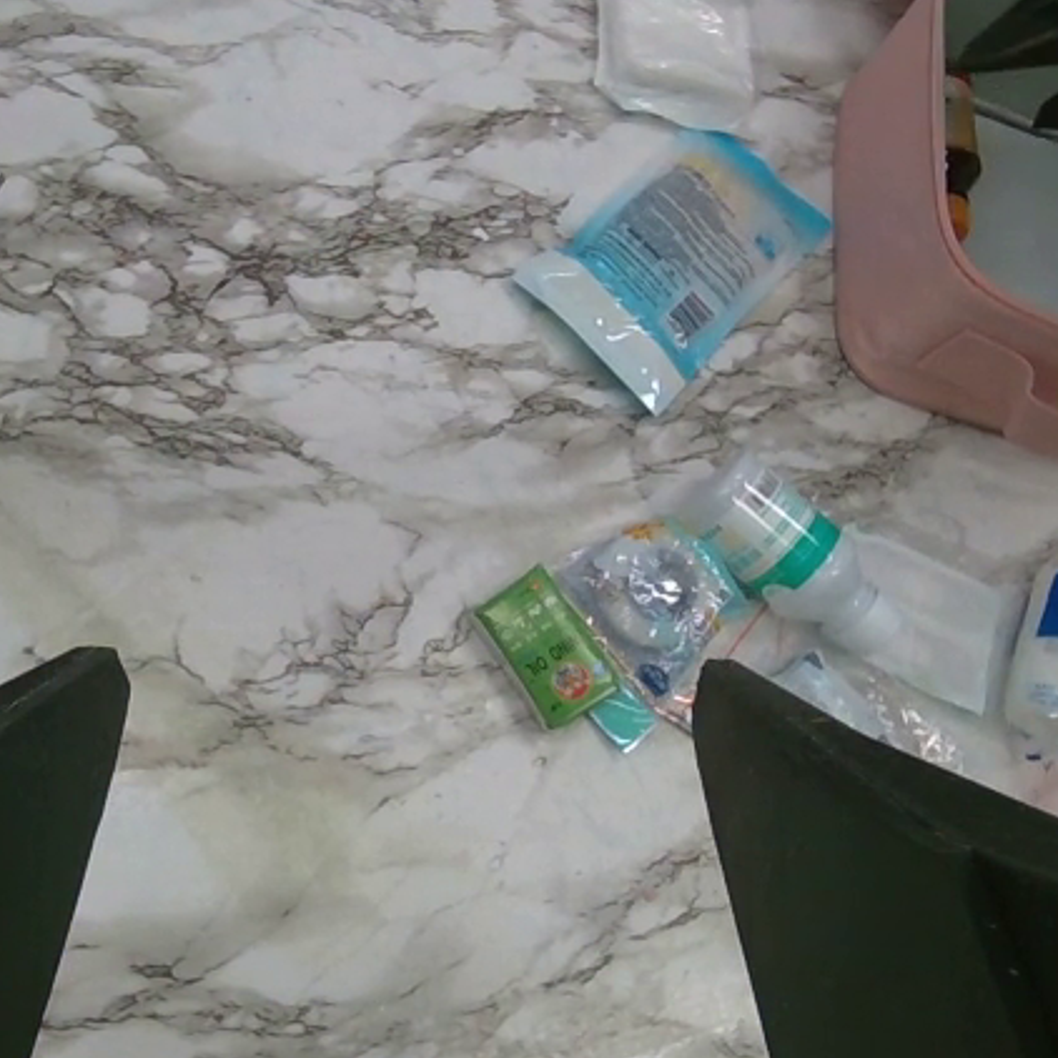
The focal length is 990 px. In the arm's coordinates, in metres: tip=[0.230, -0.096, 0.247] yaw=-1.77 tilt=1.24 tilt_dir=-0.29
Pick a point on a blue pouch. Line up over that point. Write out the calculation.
Blue pouch: at (703, 234)
Going straight down, the gripper lands at: (262, 822)
Offset right in the picture ≈ 0.200 m
Offset up in the picture ≈ 0.289 m
Picture right, in the arm's axes = (cos(yaw), sin(yaw)) = (cos(-1.77), sin(-1.77)) = (-0.198, -0.980)
Picture up, in the arm's axes = (-sin(yaw), cos(yaw)) = (0.980, -0.198)
Move = offset right × picture right + offset up × picture up = 0.200 × (-0.198, -0.980) + 0.289 × (0.980, -0.198) = (0.244, -0.253) m
Goal = tip + move = (0.230, -0.096) + (0.244, -0.253) = (0.474, -0.349) m
Length of the move = √(0.244² + (-0.253)²) = 0.351 m
Lined up before moving (within 0.02 m)? 0.351 ≥ 0.02, so no
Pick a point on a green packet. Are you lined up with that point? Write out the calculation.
Green packet: at (542, 638)
Going straight down, the gripper lands at: (262, 822)
Offset right in the picture ≈ 0.104 m
Offset up in the picture ≈ 0.072 m
Picture right, in the arm's axes = (cos(yaw), sin(yaw)) = (cos(-1.77), sin(-1.77)) = (-0.198, -0.980)
Picture up, in the arm's axes = (-sin(yaw), cos(yaw)) = (0.980, -0.198)
Move = offset right × picture right + offset up × picture up = 0.104 × (-0.198, -0.980) + 0.072 × (0.980, -0.198) = (0.050, -0.116) m
Goal = tip + move = (0.230, -0.096) + (0.050, -0.116) = (0.280, -0.212) m
Length of the move = √(0.050² + (-0.116)²) = 0.126 m
Lined up (within 0.02 m)? 0.126 ≥ 0.02, so no
